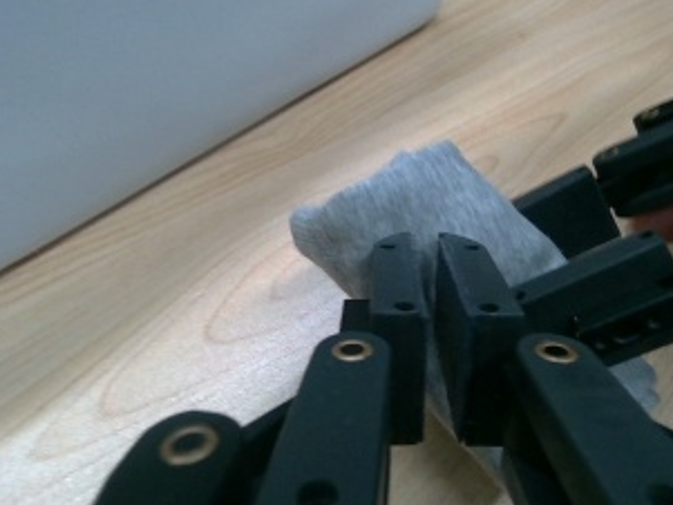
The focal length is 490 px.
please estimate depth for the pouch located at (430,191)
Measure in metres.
about 0.095 m
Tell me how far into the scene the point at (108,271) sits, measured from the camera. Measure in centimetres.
about 14.6 cm
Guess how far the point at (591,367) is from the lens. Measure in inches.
about 2.2 in
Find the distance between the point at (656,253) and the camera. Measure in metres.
about 0.079 m
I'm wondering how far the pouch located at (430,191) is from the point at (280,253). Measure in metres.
about 0.068 m
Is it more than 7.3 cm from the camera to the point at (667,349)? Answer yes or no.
yes
